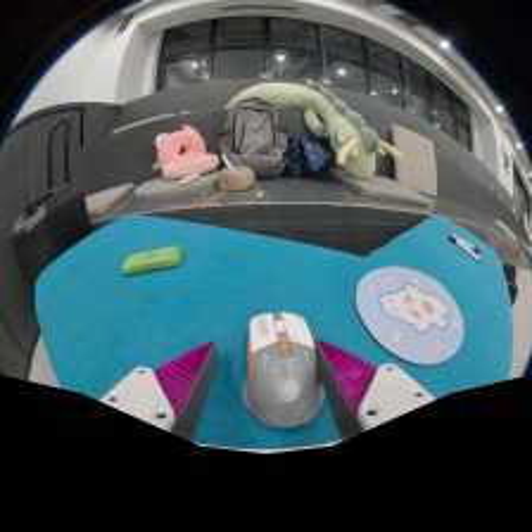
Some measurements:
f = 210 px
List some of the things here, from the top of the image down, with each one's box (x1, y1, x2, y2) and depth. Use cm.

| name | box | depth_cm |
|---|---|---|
| green dinosaur plush toy | [226, 81, 401, 180] | 74.9 |
| gray backpack | [218, 97, 287, 178] | 84.6 |
| gray cushion | [390, 124, 437, 197] | 103.0 |
| pink neck pillow | [152, 126, 218, 178] | 91.4 |
| dark blue bag | [283, 135, 332, 178] | 91.7 |
| beige pouch | [218, 166, 256, 192] | 73.6 |
| gray cushion | [330, 169, 432, 207] | 81.0 |
| gray cushion | [135, 171, 218, 200] | 72.5 |
| gray cushion | [86, 183, 135, 218] | 66.0 |
| green case | [121, 247, 180, 276] | 31.6 |
| round blue mouse pad | [356, 266, 466, 366] | 23.2 |

